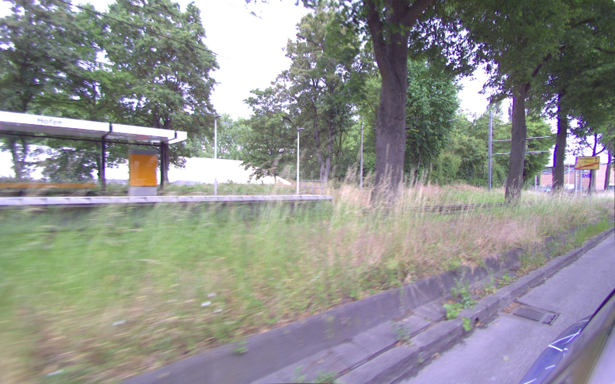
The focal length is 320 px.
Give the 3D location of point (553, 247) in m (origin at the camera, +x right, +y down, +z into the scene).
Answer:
(5.17, 1.18, 6.56)

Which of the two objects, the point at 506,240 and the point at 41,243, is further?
the point at 506,240

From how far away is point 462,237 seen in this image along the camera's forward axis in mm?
5327

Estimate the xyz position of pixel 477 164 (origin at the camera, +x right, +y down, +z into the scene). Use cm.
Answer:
(2271, -303, 4142)

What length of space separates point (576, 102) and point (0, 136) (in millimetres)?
26454

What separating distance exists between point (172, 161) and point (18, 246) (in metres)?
24.0

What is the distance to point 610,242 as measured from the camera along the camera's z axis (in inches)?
358

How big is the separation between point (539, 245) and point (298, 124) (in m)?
20.3

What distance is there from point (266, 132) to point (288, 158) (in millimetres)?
3012

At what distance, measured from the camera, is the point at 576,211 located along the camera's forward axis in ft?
31.6

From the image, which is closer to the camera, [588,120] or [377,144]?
[377,144]

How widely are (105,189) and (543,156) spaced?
6816cm

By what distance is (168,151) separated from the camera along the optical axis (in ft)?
72.9

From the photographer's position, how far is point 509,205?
10.1 m

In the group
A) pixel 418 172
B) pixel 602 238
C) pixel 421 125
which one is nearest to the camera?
pixel 602 238

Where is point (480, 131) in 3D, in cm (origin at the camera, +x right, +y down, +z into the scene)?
(2845, -885, 5092)

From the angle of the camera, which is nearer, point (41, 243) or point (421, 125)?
point (41, 243)

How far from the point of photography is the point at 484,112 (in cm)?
5295

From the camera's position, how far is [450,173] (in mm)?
37128

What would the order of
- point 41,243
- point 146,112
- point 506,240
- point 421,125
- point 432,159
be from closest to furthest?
1. point 41,243
2. point 506,240
3. point 146,112
4. point 421,125
5. point 432,159

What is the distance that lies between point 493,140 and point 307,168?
3680cm

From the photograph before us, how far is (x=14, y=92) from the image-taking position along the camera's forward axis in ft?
43.6

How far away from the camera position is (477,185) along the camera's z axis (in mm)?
42993
